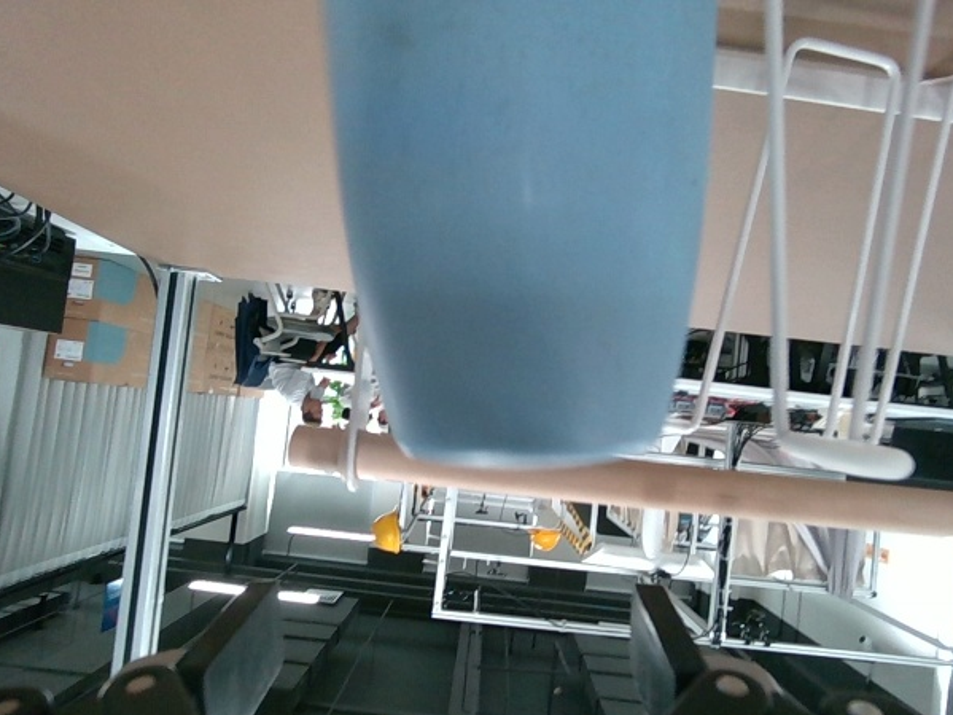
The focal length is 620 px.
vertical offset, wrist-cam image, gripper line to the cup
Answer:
The vertical component of the cup's offset from the gripper axis, in the wrist image, is 9.7 cm up.
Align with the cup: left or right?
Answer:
To line up with the cup, the gripper must shift right.
